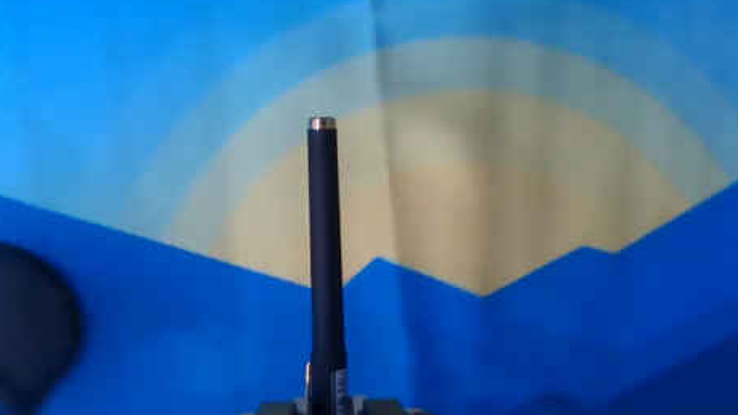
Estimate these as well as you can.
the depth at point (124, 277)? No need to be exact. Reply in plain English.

The depth is 0.35 meters.

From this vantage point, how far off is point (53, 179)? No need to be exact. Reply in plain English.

The depth is 0.33 meters.

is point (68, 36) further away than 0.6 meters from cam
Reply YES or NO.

NO.

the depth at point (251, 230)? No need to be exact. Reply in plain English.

Around 0.35 meters.

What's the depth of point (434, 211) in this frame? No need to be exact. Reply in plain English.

That's 0.36 meters.

